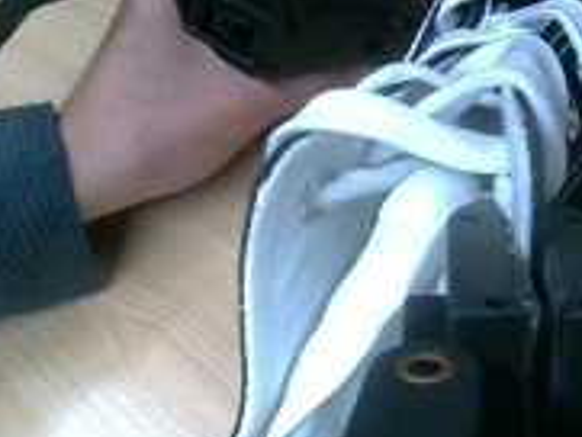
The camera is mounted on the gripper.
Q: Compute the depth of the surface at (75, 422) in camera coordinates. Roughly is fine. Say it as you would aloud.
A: Three hundred six millimetres
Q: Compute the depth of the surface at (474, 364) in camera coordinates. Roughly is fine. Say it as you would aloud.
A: Seventy millimetres
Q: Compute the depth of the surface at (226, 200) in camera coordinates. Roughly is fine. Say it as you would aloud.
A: Three hundred thirty-four millimetres
